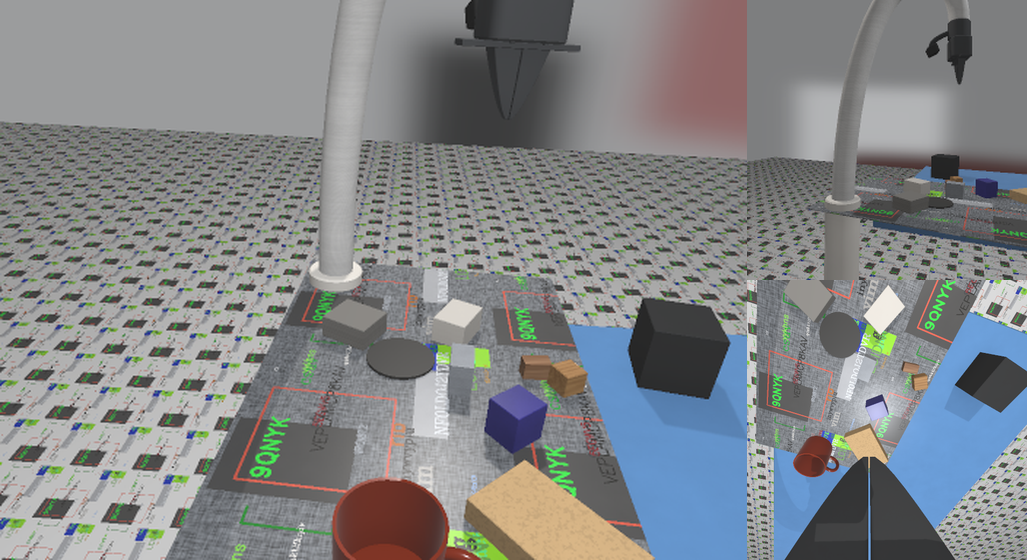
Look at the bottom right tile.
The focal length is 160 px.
- Which of pixel (856, 446) and the box seen at (884, 310) is at the greater distance from the camera?
(A) the box seen at (884, 310)
(B) pixel (856, 446)
- B
- Which of the block seen at (866, 368) and pixel (850, 410) is at the greater distance from the camera?
(A) pixel (850, 410)
(B) the block seen at (866, 368)
- A
- Which of pixel (939, 379) and the coaster seen at (840, 335) is at the greater distance from the camera?
(A) the coaster seen at (840, 335)
(B) pixel (939, 379)
- B
- Which of pixel (775, 496) and pixel (761, 353) is at the greater distance from the camera?
(A) pixel (761, 353)
(B) pixel (775, 496)
- B
- Which of pixel (753, 412) and pixel (898, 319) is at the greater distance from the camera?
(A) pixel (753, 412)
(B) pixel (898, 319)
- A
- Measure the block seen at (866, 368) to the box seen at (884, 310), straight line.
(A) 52 mm
(B) 112 mm
- B
